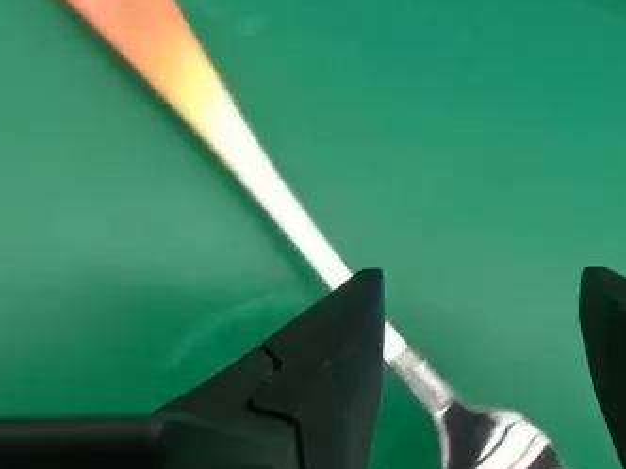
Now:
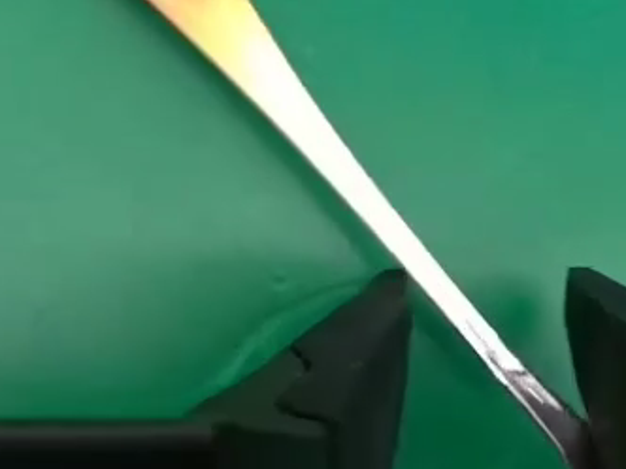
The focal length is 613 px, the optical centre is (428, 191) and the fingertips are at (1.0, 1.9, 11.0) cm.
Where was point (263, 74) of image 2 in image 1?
[219, 122]
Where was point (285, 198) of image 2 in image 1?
[229, 222]
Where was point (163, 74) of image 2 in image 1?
[133, 117]
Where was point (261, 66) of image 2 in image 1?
[218, 116]
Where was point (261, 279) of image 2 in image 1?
[206, 286]
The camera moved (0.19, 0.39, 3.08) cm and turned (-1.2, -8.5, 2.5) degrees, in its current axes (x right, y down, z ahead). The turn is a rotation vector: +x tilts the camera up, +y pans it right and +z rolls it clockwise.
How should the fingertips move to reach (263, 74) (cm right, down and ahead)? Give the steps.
Match in image 1: (219, 122)
Lens distortion: small
Without the rotation = (219, 122) rotated by (1.2, 8.5, -2.5) degrees = (313, 119)
Disparity in x = 313 − 263 = 50 px
Pixels from centre = 313 − 428 = -115 px
Depth = (focal length × move right − pixels from centre × move ahead) ÷ disparity = (613 × 0.19 − (-115) × 3.08) ÷ 50 = (116.47 − (-354.2)) ÷ 50 = 470.67 ÷ 50 = 9.4 cm
Right of the camera = (x − centre x) × depth ÷ focal length = (263 − 428) × 9.4 ÷ 613 = -2.5 cm
Down from the camera = (y − centre y) × depth ÷ focal length = (74 − 191) × 9.4 ÷ 613 = -1.8 cm
Offset = (right, down, depth) − fingertips = (-2.5, -1.8, 9.4) − (1.0, 1.9, 11.0) = (-3.5, -3.7, -1.6) cm
Between the fingers? no
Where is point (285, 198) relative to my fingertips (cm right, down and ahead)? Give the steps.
Match in image 1: (229, 222)
Lens distortion: small
Without the rotation = (229, 222) rotated by (1.2, 8.5, -2.5) degrees = (327, 215)
Disparity in x = 327 − 285 = 42 px
Pixels from centre = 327 − 428 = -101 px
Depth = (focal length × move right − pixels from centre × move ahead) ÷ disparity = (613 × 0.19 − (-101) × 3.08) ÷ 42 = (116.47 − (-311.08)) ÷ 42 = 427.55 ÷ 42 = 10.2 cm
Right of the camera = (x − centre x) × depth ÷ focal length = (285 − 428) × 10.2 ÷ 613 = -2.4 cm
Down from the camera = (y − centre y) × depth ÷ focal length = (198 − 191) × 10.2 ÷ 613 = 0.1 cm
Offset = (right, down, depth) − fingertips = (-2.4, 0.1, 10.2) − (1.0, 1.9, 11.0) = (-3.4, -1.8, -0.8) cm
Between the fingers? no
